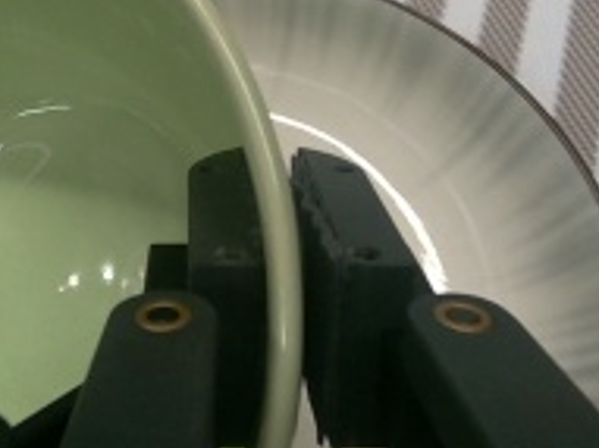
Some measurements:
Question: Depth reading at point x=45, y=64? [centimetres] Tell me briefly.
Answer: Maybe 11.7 cm.

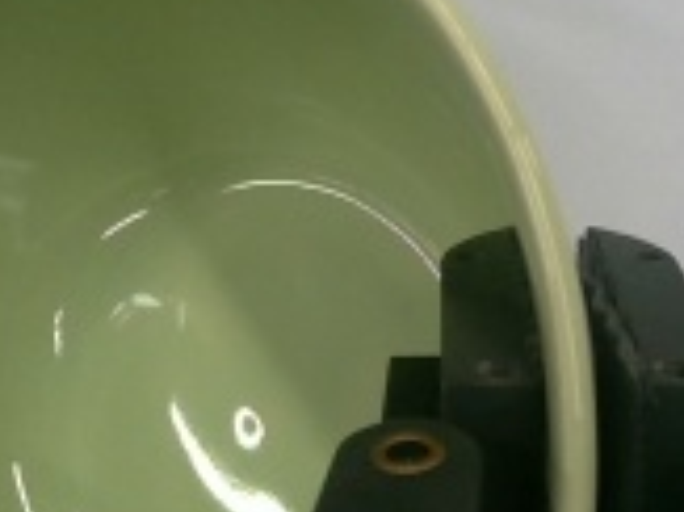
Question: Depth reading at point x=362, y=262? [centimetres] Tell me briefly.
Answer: Maybe 14.0 cm.

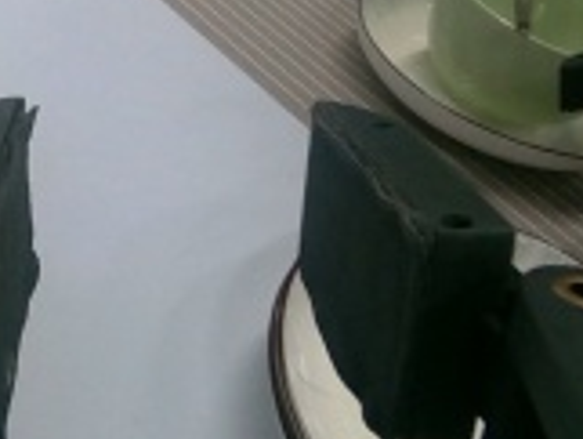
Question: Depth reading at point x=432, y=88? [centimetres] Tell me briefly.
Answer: Maybe 48.2 cm.

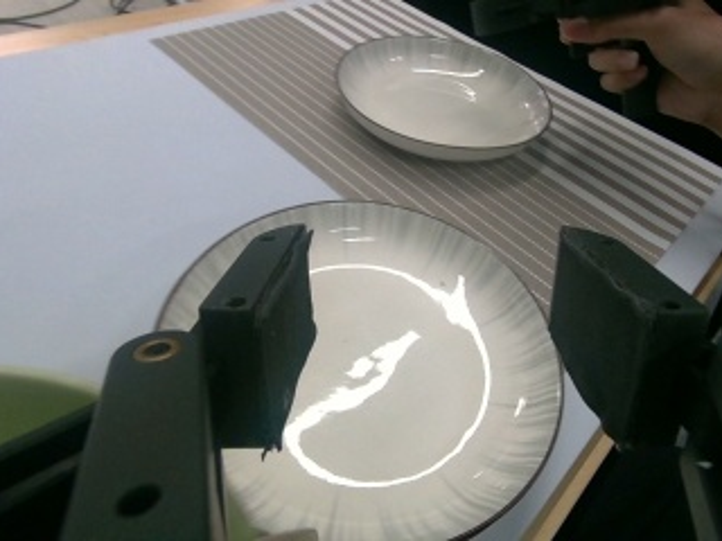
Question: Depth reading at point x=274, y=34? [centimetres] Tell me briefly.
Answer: Maybe 49.2 cm.

